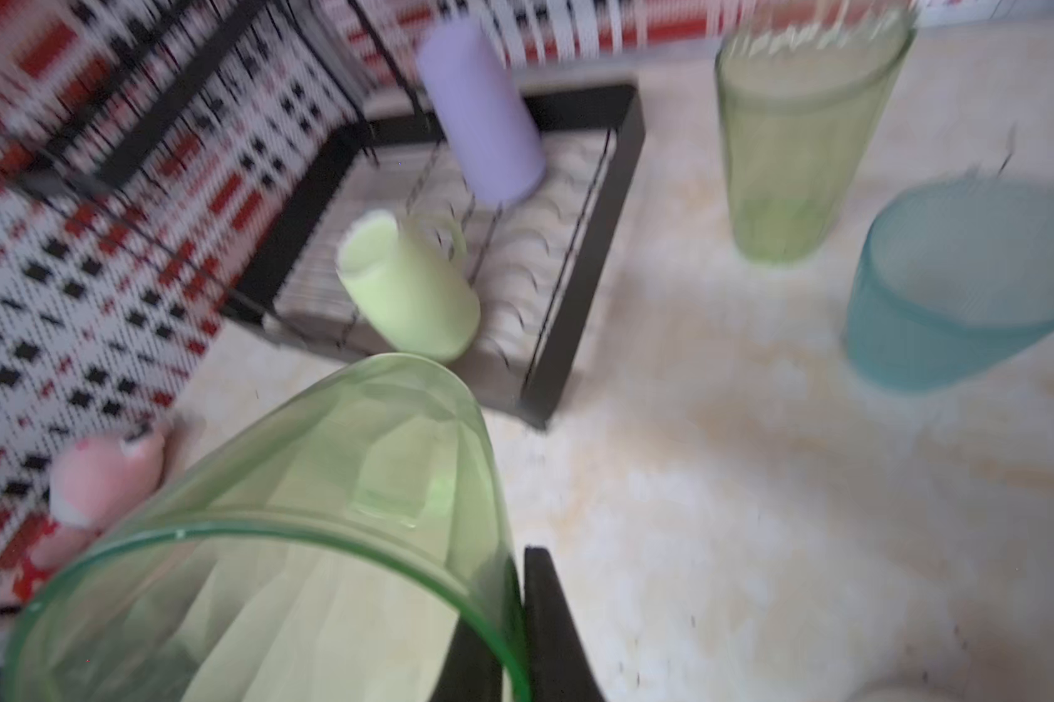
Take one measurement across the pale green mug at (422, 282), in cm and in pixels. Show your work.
Real size ~ 8.9 cm
Endpoints: (352, 299), (461, 274)
Size in pixels = sqrt((461 - 352)**2 + (299 - 274)**2) = 112 px
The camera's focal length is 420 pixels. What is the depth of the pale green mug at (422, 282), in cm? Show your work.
Distance = focal length * real size / size in pixels = 420 * 8.9 / 112 = 33.4 cm
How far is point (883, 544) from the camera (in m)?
0.231
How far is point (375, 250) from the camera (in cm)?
31.6
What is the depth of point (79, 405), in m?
0.533
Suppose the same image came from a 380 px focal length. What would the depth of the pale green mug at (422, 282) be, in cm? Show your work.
Distance = focal length * real size / size in pixels = 380 * 8.9 / 112 = 30.2 cm
